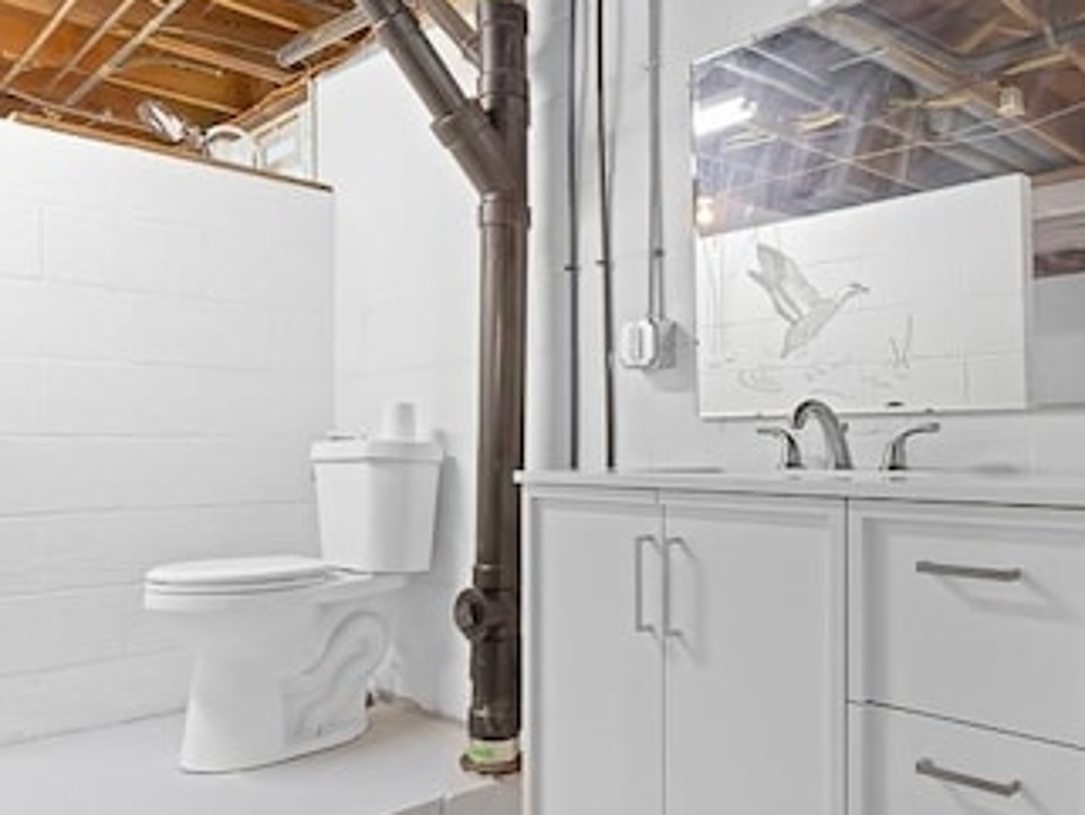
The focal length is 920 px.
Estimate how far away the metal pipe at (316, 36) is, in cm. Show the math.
Opposite edges: (277, 64), (363, 15)
Physical size ~ 34.1 cm
Size in the image = sqrt((363 - 277)**2 + (64 - 15)**2) = 99 px
Depth = focal length * physical size / size in the image = 920 * 34.1 / 99 = 316.9 cm
